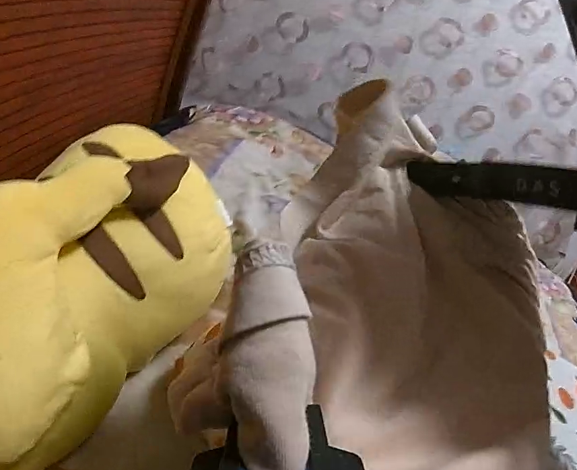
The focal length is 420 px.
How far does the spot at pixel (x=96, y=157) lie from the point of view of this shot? 327 millimeters.
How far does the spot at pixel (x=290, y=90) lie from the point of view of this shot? 1901 millimeters.
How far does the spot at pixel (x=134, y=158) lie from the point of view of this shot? 352 millimeters.
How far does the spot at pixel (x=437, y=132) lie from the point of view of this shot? 1841 millimeters.
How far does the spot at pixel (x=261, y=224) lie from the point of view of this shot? 775 millimeters.
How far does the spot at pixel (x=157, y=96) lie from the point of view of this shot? 1026 millimeters.
